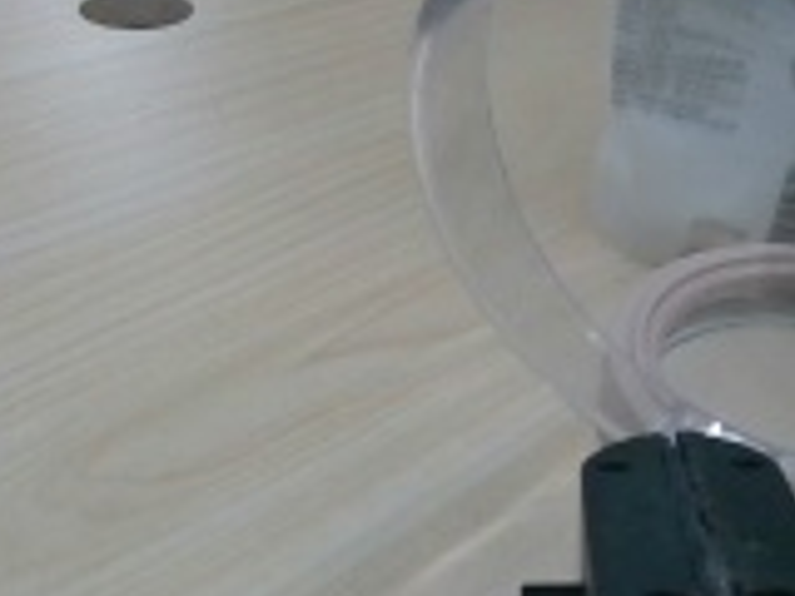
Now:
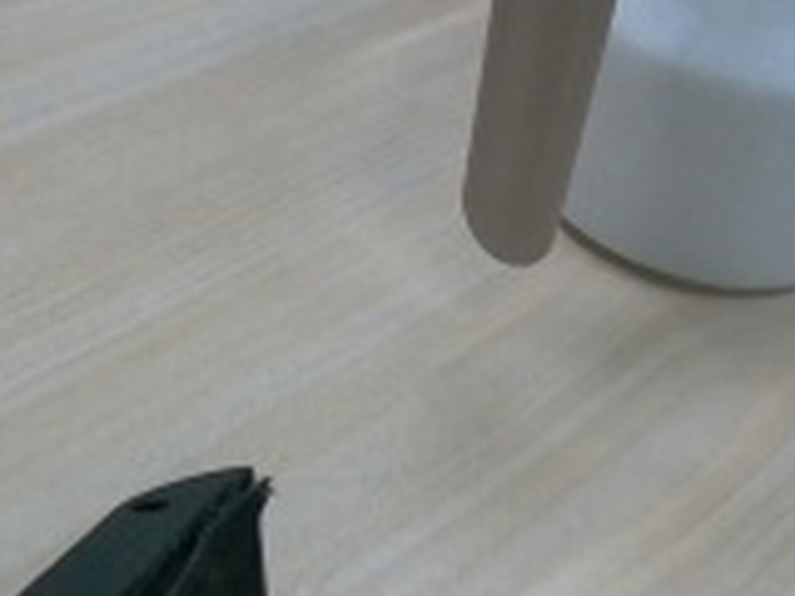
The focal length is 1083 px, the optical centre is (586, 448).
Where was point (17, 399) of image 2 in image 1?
out of view
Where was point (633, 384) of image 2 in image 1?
out of view
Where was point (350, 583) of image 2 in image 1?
out of view
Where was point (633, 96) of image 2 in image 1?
out of view
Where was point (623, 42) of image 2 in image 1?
out of view
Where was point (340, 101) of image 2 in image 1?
out of view
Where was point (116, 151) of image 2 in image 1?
out of view
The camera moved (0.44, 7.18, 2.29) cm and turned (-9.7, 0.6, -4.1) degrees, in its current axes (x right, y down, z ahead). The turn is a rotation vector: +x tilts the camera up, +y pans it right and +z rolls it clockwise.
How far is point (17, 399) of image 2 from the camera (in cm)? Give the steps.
In image 1: out of view, so can't triangulate
Depth ~ 16.8 cm
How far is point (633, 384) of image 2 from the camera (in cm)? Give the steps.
In image 1: out of view, so can't triangulate
Depth ~ 19.2 cm
